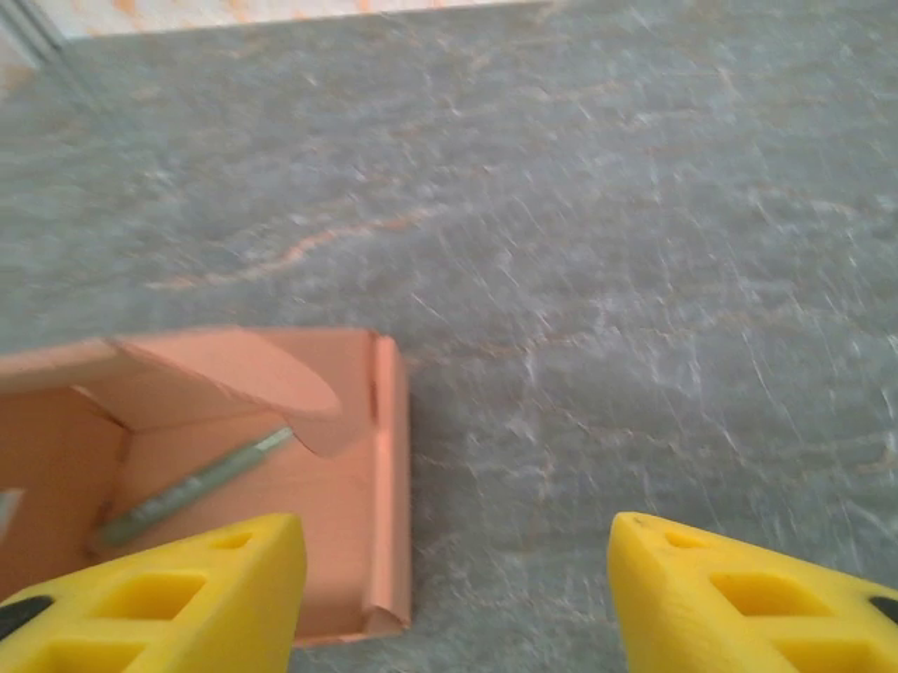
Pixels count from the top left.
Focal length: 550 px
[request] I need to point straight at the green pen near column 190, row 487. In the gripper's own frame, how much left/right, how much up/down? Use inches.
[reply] It's 4.7 inches left and 3.8 inches down.
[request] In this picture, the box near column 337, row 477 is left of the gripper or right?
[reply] Left, I think.
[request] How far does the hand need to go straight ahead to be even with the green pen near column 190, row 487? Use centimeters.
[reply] 12.0 centimeters ahead.
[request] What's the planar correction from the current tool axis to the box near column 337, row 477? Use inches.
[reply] The gripper should go 2.0 inches left and 3.5 inches down.
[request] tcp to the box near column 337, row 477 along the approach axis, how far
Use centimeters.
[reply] 11.7 centimeters more.
